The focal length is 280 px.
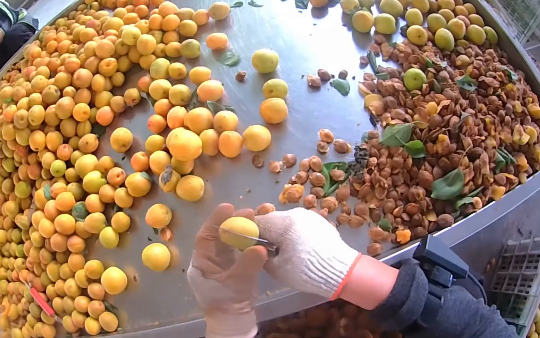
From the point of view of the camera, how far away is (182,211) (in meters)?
0.479

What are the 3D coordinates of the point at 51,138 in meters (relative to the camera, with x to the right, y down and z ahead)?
(-0.495, -0.084, 0.507)

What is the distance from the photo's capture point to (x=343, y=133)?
0.466 meters

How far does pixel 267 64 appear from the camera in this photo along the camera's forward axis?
0.481 meters

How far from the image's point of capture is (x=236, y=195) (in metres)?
0.462

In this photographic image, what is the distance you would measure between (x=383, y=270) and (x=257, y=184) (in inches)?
9.98

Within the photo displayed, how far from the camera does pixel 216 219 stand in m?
0.275

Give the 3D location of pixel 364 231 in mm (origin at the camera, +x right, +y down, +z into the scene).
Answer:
(147, 93, 411)

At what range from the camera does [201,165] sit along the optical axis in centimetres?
50.2

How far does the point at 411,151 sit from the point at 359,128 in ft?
0.317

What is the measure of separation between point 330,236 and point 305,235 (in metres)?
0.034

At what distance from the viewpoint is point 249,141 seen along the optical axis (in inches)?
17.41

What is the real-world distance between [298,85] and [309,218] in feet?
0.963

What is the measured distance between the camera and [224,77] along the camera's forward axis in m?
0.536

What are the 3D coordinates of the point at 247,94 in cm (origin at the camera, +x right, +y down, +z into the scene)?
(-4.1, -14.1, 52.3)

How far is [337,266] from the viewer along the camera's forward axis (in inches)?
10.04
